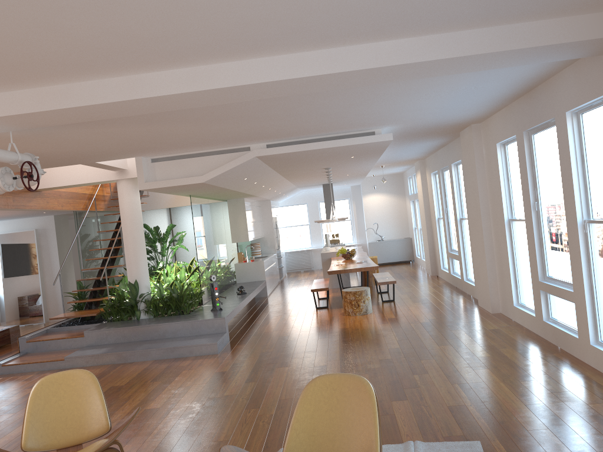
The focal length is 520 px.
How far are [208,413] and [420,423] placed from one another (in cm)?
189

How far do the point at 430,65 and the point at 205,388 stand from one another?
3.81 metres

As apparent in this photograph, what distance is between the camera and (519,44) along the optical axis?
3.57 metres

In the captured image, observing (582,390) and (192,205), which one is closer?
(582,390)

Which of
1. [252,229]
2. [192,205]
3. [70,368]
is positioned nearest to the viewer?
[70,368]

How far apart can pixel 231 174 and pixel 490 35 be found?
4.44 m

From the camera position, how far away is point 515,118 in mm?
6000

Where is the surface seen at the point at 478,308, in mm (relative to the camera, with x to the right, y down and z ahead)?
(2670, 1249, 7881)

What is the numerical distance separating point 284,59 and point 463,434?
2.93m

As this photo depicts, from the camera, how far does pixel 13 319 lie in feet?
37.8

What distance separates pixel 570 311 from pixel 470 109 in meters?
2.53

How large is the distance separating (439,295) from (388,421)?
5.64 m

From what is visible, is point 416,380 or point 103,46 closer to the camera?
point 103,46

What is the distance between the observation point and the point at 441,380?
4.85 meters

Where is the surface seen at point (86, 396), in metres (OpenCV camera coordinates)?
(-1.51, 1.20, 3.67)

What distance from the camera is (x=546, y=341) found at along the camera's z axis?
5.76 meters

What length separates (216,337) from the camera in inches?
283

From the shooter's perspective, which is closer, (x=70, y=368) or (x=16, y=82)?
(x=16, y=82)

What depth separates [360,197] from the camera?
652 inches

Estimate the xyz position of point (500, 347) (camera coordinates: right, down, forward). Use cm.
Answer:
(218, 133, 571)

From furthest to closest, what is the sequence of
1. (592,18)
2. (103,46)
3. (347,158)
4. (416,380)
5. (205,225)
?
(205,225) > (347,158) > (416,380) > (592,18) > (103,46)

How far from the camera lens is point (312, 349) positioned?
21.5ft

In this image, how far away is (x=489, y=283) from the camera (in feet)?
24.4
